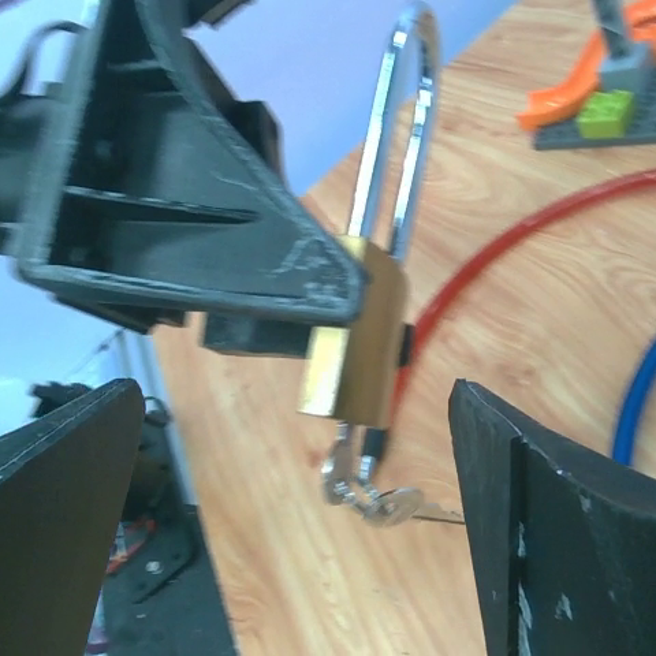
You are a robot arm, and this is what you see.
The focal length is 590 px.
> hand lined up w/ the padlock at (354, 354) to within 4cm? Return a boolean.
true
